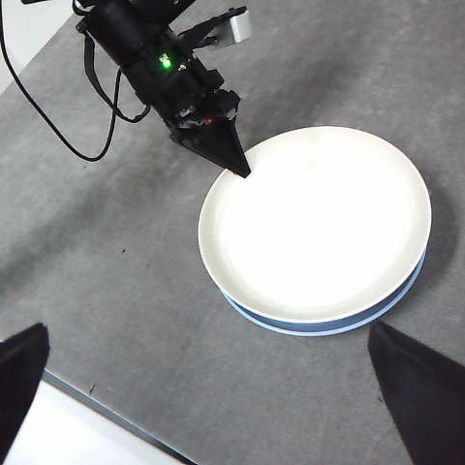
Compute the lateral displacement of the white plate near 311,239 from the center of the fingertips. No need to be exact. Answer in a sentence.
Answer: The arm's lateral step to align the jaws with the white plate near 311,239 is 0.10m right.
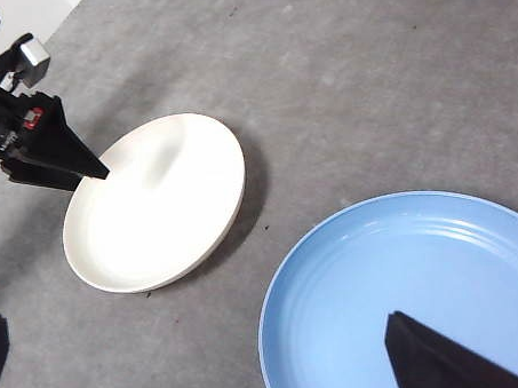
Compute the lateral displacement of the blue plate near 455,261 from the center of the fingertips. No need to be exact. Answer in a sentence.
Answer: The arm's lateral step to align the jaws with the blue plate near 455,261 is 0.17m right.
